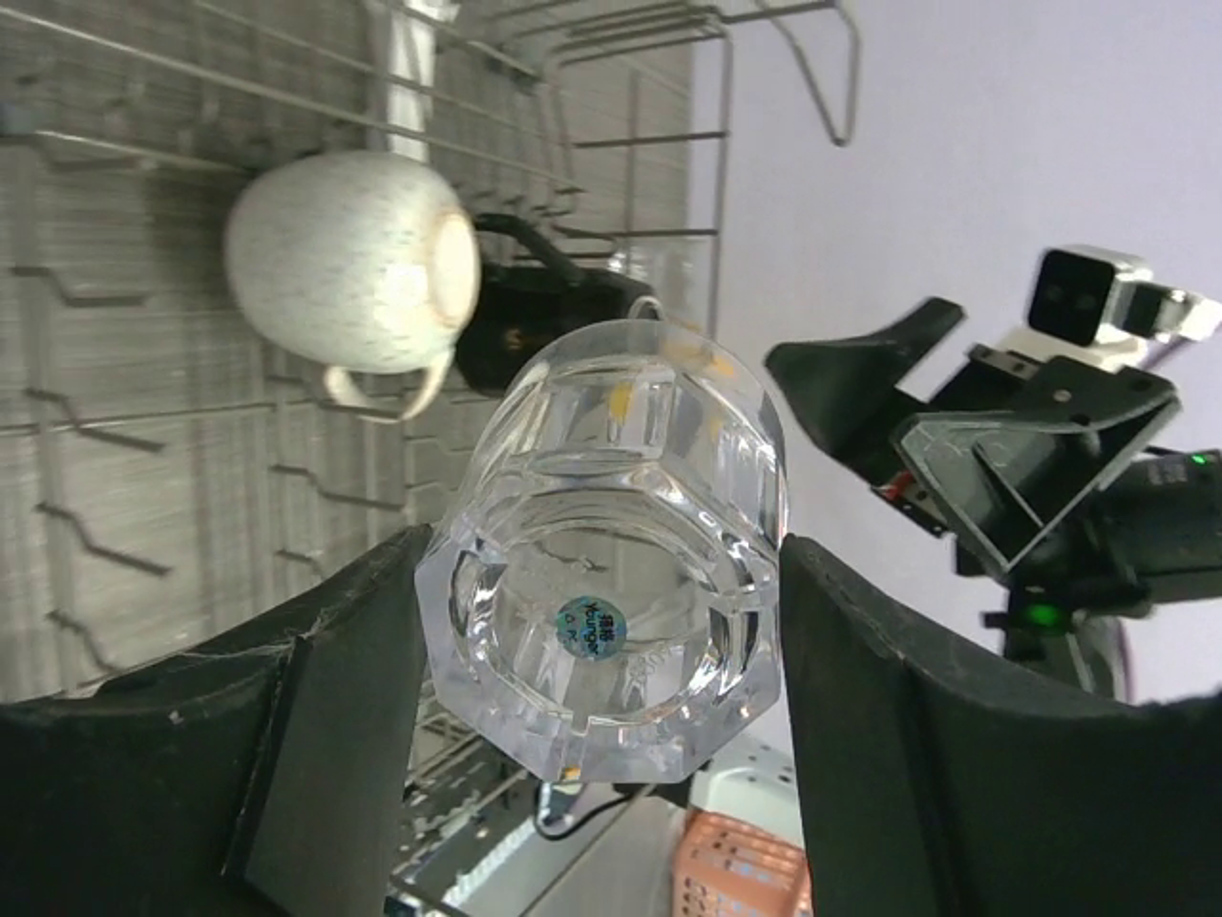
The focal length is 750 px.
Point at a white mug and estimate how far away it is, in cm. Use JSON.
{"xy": [350, 247], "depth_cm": 29.1}
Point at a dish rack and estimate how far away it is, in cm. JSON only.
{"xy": [184, 482], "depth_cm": 36.3}
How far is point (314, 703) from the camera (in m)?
0.08
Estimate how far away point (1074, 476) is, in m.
0.30
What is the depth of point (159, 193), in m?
0.34
